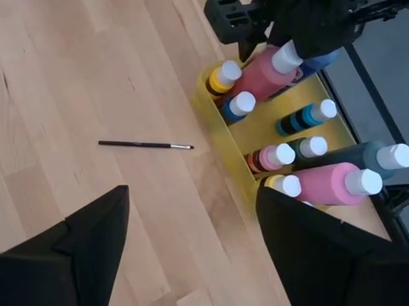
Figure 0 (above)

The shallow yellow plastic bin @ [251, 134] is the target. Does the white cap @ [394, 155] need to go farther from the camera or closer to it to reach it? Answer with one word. Farther.
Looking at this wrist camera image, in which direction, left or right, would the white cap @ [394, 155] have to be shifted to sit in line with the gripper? Left.
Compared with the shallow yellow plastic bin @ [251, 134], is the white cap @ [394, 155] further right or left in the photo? Right.
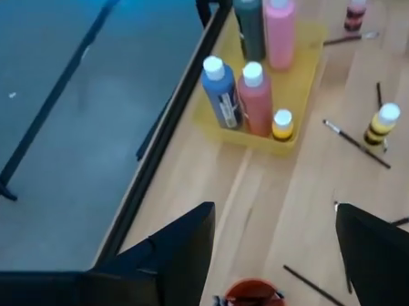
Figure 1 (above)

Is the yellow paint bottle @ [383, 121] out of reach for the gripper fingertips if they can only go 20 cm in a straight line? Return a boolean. True
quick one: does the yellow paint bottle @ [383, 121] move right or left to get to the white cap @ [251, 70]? Left.
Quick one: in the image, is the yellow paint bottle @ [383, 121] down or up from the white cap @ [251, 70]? Down.
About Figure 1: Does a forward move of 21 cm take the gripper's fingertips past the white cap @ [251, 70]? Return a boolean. False
